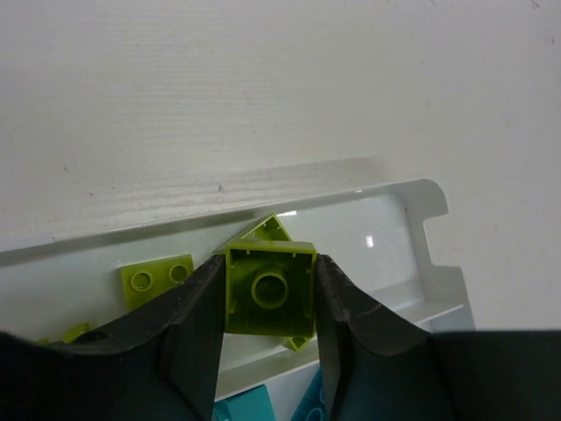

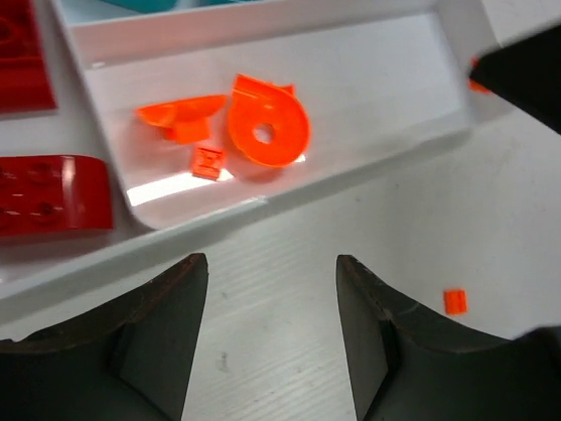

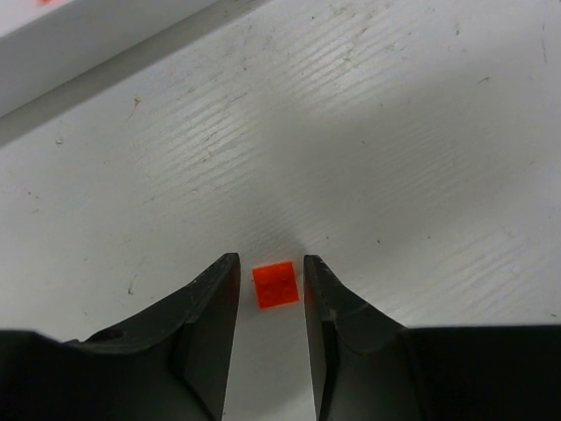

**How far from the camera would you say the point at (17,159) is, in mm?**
152 mm

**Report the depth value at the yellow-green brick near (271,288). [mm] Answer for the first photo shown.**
144 mm

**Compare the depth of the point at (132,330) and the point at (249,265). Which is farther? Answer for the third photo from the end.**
the point at (249,265)

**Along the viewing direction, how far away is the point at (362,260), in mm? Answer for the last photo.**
159 mm

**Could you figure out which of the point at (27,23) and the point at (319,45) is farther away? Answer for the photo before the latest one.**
the point at (319,45)

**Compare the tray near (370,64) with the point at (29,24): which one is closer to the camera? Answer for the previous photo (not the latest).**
the point at (29,24)

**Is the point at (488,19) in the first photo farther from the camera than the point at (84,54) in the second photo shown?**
yes

